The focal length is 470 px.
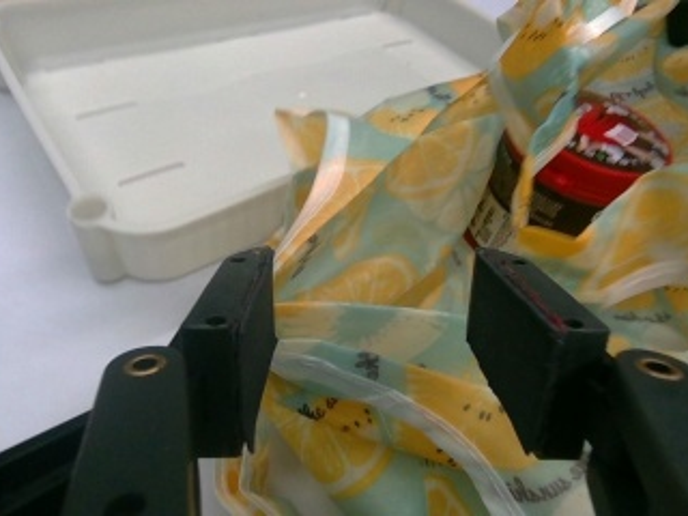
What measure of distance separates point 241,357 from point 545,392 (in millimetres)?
49

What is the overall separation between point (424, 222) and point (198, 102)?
18.2cm

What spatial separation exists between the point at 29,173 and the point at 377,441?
21.2 cm

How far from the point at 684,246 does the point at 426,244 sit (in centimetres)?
8.9

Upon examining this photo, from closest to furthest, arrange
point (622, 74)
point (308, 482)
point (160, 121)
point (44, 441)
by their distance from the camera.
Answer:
point (44, 441), point (308, 482), point (622, 74), point (160, 121)

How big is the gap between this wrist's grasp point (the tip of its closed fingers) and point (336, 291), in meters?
0.047

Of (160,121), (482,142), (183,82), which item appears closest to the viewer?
(482,142)

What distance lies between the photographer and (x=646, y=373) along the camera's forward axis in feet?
0.223

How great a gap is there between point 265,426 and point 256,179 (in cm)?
13.7

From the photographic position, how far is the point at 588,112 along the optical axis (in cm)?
20.2

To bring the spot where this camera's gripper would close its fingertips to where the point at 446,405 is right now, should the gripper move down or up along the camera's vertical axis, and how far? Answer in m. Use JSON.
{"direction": "down", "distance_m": 0.032}

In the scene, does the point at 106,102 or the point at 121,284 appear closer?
the point at 121,284

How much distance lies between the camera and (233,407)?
0.075 m

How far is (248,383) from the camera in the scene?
0.079m

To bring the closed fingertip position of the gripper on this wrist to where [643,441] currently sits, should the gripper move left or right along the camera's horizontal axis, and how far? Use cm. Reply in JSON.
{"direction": "right", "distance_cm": 3.1}

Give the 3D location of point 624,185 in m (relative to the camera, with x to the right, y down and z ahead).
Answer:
(0.108, -0.028, 0.182)

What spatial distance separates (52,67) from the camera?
28.3cm

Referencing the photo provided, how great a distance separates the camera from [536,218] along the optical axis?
20.2 cm

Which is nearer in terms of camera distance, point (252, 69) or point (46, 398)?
point (46, 398)

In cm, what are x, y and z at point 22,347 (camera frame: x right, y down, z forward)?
(-12.2, 3.4, 17.2)

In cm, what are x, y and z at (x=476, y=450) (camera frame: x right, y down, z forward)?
(3.3, 4.8, 11.6)

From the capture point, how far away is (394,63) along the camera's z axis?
36.2 cm

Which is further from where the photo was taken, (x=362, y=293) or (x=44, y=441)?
(x=362, y=293)

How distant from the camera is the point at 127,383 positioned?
0.063 metres

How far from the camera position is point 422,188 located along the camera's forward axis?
0.176 m

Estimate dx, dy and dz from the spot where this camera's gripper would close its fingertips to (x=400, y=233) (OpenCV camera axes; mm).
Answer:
(15, -17, 61)
